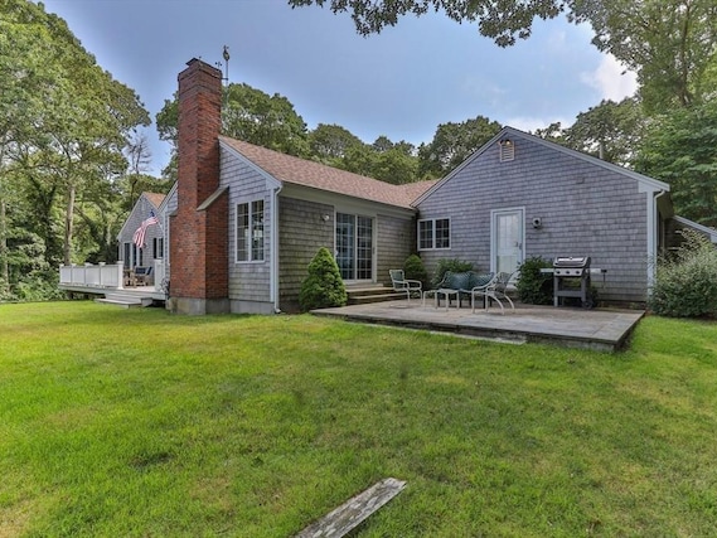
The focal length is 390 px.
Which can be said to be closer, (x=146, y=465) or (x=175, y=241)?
(x=146, y=465)

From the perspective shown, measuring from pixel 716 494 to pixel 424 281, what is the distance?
32.7ft

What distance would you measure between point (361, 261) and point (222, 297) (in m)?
3.78

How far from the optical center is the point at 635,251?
28.8 ft

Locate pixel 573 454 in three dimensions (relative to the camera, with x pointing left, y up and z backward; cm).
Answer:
(-137, -118, -242)

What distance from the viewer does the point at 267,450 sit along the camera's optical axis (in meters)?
2.54

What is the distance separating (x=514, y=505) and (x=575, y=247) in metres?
9.17

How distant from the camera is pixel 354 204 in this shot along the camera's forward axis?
34.3ft

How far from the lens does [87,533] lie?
1.80 metres

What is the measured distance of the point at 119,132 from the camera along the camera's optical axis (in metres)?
20.3

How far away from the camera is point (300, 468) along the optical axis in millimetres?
2317

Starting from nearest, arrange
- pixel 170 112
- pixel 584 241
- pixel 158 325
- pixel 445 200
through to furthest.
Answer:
pixel 158 325, pixel 584 241, pixel 445 200, pixel 170 112

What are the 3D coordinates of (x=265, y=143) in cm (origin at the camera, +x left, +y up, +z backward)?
(622, 846, -2614)

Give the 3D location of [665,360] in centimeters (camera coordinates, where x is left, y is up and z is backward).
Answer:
(-366, -109, -448)

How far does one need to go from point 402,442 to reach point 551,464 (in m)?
0.92

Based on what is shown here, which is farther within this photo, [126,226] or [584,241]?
[126,226]

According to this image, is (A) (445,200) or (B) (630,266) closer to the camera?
(B) (630,266)

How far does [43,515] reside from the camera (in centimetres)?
192

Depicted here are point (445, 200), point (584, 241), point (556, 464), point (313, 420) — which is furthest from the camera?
point (445, 200)

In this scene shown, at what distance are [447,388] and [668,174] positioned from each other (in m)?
19.0

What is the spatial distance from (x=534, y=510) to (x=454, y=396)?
158 centimetres

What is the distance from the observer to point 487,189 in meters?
11.0

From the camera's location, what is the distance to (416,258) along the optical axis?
38.6 feet
